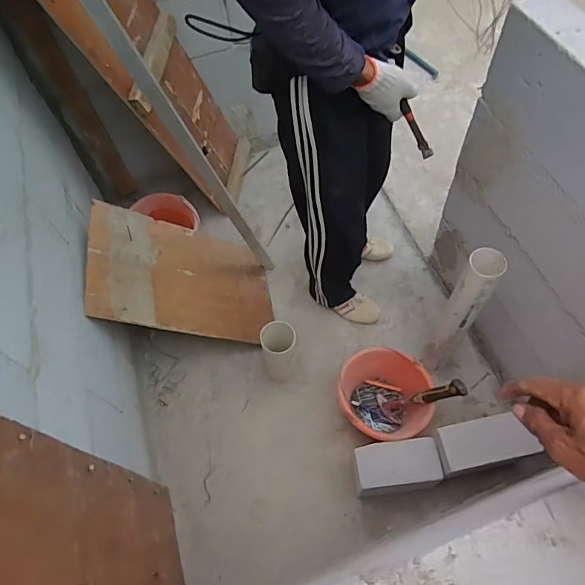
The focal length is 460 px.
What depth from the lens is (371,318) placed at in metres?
1.466

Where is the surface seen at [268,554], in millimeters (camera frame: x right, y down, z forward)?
(-61, 660, 1151)

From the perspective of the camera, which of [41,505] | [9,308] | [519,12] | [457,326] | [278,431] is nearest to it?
[41,505]

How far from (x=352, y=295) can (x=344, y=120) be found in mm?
698

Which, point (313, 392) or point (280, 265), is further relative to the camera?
point (280, 265)

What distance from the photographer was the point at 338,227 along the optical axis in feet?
3.670

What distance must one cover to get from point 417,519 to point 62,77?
5.460ft

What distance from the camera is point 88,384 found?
97.0 centimetres

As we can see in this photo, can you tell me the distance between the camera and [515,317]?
3.773 ft

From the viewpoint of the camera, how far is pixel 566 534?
1.334 ft

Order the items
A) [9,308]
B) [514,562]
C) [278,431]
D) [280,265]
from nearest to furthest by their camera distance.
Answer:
[514,562]
[9,308]
[278,431]
[280,265]

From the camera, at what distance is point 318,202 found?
1036mm

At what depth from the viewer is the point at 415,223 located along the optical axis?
1695 millimetres

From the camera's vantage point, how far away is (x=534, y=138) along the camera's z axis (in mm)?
929

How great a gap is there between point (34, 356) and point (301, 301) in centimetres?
90.7

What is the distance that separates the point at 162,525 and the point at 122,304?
555 millimetres

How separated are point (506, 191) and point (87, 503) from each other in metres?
1.069

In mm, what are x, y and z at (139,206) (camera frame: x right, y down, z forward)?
(-528, -298, 1571)

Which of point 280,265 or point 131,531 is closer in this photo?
point 131,531

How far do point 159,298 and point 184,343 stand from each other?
27.9cm

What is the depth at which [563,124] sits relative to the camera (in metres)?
0.841

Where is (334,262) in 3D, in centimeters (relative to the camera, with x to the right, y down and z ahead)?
(11.5, -8.3, 125.5)

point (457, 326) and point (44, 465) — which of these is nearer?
point (44, 465)
